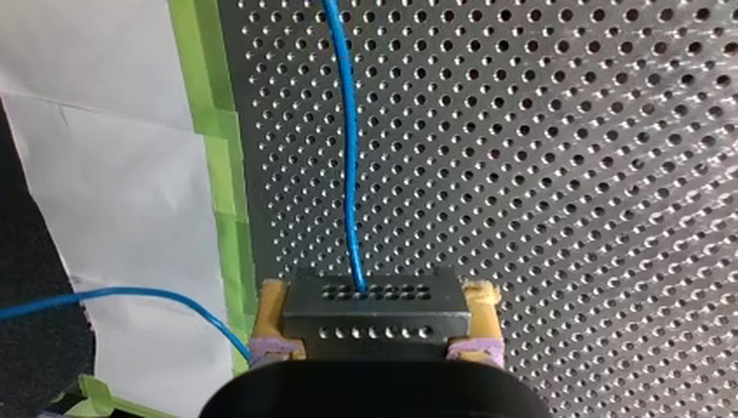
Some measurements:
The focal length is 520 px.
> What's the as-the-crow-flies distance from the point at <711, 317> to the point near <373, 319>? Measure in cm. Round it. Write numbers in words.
Forty centimetres
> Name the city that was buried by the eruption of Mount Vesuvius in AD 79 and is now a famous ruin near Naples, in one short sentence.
The city was Pompeii.
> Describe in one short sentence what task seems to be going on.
A gripper seems to be handling a dark block with rows of holes, perhaps as part of a cable-handling task.
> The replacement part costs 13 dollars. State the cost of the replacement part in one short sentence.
The replacement part costs 13 dollars.
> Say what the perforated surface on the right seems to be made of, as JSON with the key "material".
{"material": "metal"}
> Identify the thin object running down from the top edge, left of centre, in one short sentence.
It is a blue cable.
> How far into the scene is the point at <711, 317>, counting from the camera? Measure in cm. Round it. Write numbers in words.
Forty-one centimetres
